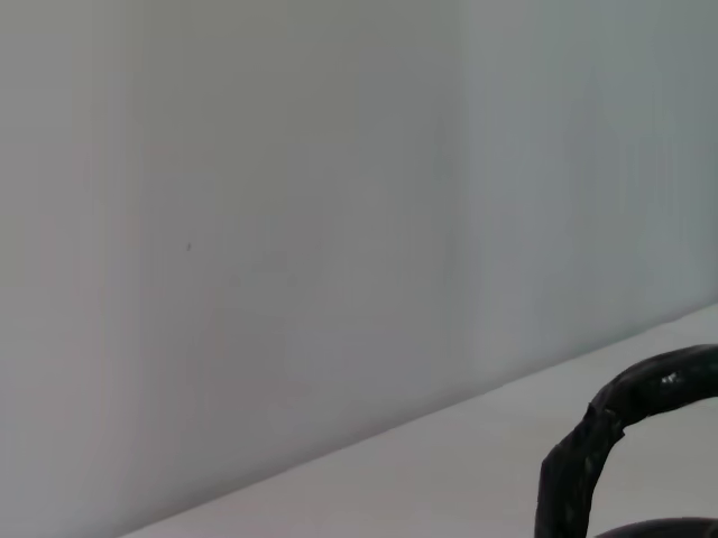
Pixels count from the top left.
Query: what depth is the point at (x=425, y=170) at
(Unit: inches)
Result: 20.6 in
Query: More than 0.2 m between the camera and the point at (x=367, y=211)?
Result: Yes
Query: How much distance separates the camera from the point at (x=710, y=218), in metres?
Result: 0.791 m
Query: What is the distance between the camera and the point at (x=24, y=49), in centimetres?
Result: 34.6 cm
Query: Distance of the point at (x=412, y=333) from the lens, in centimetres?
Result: 54.6 cm
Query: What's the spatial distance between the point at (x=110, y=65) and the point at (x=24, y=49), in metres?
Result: 0.044 m
